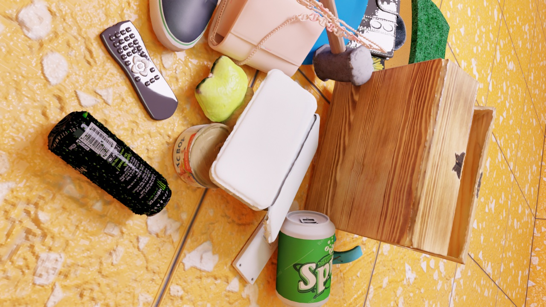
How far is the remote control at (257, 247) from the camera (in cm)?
62.2
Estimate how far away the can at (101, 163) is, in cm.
42.5
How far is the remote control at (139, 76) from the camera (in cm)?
47.3
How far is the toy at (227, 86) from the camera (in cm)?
55.0
